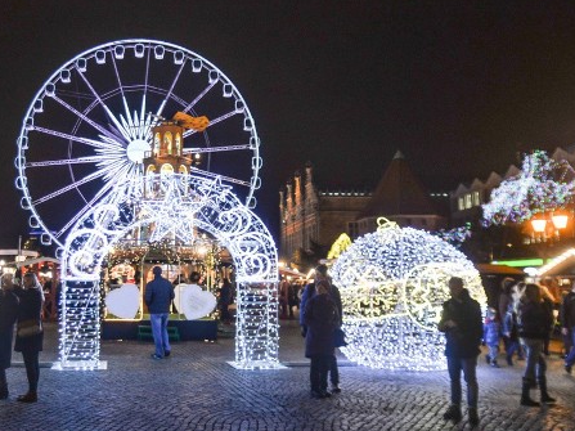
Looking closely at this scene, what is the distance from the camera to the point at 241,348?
45.9ft

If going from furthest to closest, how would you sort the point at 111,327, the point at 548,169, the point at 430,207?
1. the point at 430,207
2. the point at 548,169
3. the point at 111,327

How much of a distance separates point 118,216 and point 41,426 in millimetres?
6359

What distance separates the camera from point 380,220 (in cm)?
1620

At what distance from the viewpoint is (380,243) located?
14.7m

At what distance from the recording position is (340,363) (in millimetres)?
14858

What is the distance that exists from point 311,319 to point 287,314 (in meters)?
22.3

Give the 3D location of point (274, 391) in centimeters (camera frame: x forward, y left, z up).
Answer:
(1103, 20, -263)

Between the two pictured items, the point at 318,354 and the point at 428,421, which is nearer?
the point at 428,421

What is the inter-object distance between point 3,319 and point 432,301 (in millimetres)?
7783

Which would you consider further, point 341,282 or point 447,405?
point 341,282

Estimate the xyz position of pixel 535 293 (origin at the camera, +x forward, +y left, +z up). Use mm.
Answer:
(10541, -3439, -1090)

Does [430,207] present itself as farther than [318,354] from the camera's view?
Yes

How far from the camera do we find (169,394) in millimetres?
10606

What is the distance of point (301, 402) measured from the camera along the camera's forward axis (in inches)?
400

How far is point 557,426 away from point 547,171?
131ft

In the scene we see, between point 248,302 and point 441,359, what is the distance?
3.79m

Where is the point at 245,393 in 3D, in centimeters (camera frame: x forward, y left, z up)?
(1085, 63, -262)

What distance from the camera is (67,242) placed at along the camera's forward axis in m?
13.5

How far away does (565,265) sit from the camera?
77.1ft

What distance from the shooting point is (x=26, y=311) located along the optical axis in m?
10.0

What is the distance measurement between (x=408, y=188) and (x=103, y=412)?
58.0m

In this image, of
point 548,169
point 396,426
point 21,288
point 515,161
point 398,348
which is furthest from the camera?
point 515,161
